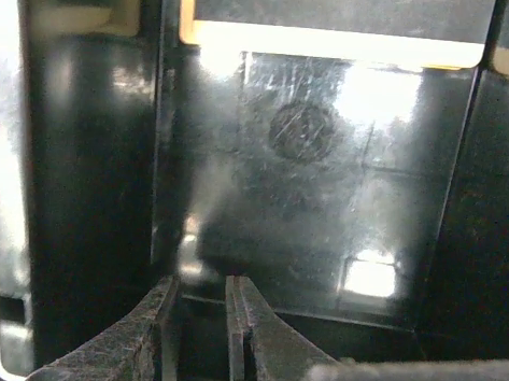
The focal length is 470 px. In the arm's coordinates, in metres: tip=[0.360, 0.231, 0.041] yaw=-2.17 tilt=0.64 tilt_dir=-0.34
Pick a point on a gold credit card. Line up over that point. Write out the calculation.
Gold credit card: at (361, 13)
Going straight down, the gripper lands at: (219, 259)
Error right in the picture ≈ 0.044 m
Error up in the picture ≈ 0.082 m
Picture right, in the arm's axes = (cos(yaw), sin(yaw)) = (cos(-2.17), sin(-2.17)) = (-0.564, -0.826)
Picture up, in the arm's axes = (-sin(yaw), cos(yaw)) = (0.826, -0.564)
Move = error right × picture right + error up × picture up = 0.044 × (-0.564, -0.826) + 0.082 × (0.826, -0.564) = (0.043, -0.083) m
New position = tip + move = (0.360, 0.231) + (0.043, -0.083) = (0.403, 0.148) m
Distance to move = √(0.043² + (-0.083)²) = 0.093 m
Lined up already (within 0.02 m)? 0.093 ≥ 0.02, so no
